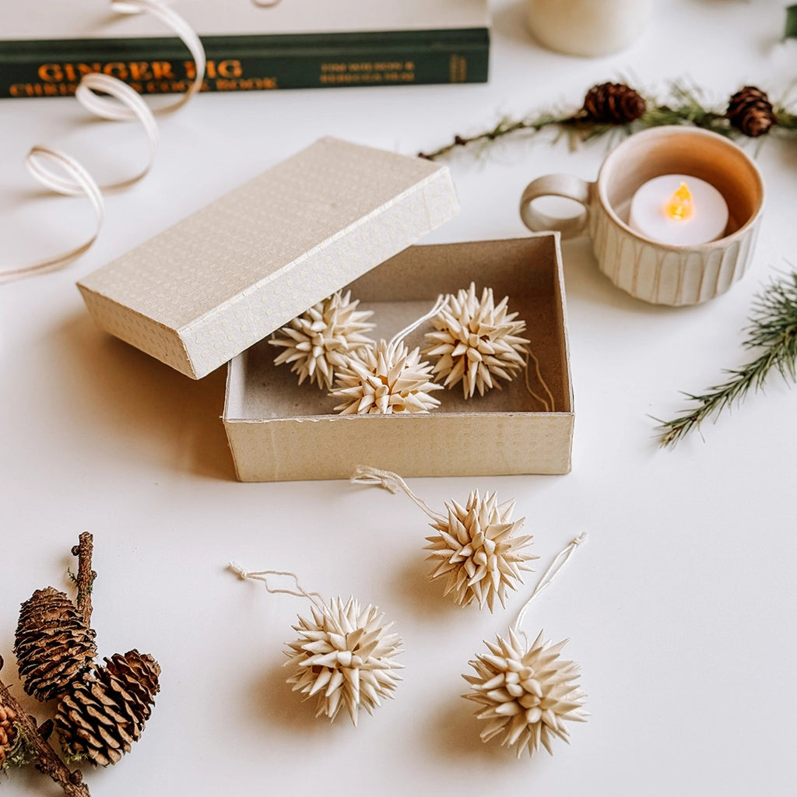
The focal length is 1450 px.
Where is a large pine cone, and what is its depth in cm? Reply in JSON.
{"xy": [52, 644], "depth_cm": 46.6}
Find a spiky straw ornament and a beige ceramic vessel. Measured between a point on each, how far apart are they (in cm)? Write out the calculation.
Spiky straw ornament: at (528, 683), depth ≈ 45.2 cm
Beige ceramic vessel: at (640, 251), depth ≈ 54.6 cm
Difference across the image ≈ 15.3 cm
Depth difference = 54.6 - 45.2 = 9.4 cm
Distance = √(difference across the image² + depth difference²) = √(15.3² + 9.4²) = 18.0 cm
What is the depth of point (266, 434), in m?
0.504
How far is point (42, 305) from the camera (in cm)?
58.5
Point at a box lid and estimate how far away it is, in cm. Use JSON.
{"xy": [266, 253], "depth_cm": 52.3}
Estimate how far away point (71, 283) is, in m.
0.592
